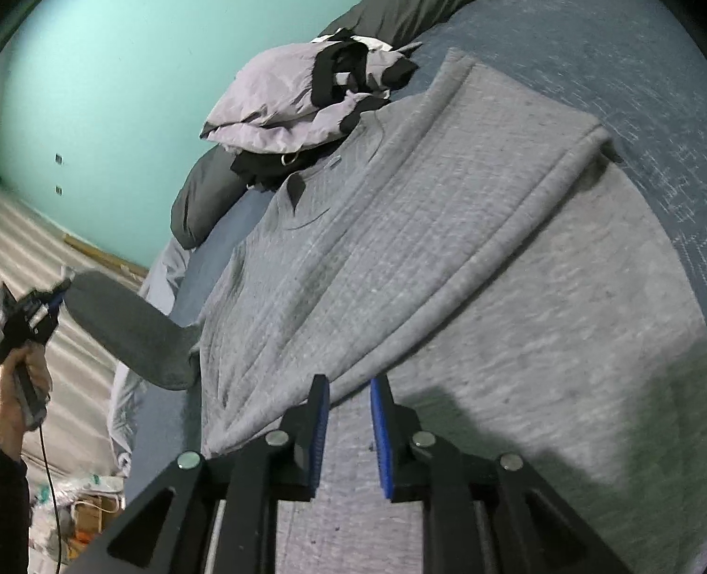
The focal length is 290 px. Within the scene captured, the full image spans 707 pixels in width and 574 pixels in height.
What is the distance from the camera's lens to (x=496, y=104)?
0.557 ft

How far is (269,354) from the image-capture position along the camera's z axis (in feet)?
0.796

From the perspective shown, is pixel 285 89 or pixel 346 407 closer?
pixel 346 407

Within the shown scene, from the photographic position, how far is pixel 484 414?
0.342 feet

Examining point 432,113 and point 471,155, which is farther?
point 432,113

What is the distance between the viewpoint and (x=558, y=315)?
99 millimetres

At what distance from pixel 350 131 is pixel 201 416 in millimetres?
464

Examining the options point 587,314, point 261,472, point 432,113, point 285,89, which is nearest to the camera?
point 261,472

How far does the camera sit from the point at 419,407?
5.16 inches

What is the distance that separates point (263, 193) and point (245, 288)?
0.361m

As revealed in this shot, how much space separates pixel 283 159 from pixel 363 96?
0.634 feet

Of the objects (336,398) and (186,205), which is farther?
(186,205)

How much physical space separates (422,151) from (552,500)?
236 mm

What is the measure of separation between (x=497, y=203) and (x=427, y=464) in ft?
0.429

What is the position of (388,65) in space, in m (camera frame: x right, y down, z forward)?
(0.060, -0.385, 0.388)

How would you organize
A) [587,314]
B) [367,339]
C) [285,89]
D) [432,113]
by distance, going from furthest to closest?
[285,89], [432,113], [367,339], [587,314]

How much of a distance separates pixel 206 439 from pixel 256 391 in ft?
0.454

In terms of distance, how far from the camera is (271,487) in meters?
0.063

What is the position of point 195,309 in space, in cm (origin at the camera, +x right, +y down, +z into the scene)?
(-40.9, 5.2, 66.8)

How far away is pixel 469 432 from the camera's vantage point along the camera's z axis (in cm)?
10.5

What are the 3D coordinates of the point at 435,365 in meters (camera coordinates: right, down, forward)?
(0.041, 0.039, 0.137)

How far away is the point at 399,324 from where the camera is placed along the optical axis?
15.8cm

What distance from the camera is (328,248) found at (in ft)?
0.749
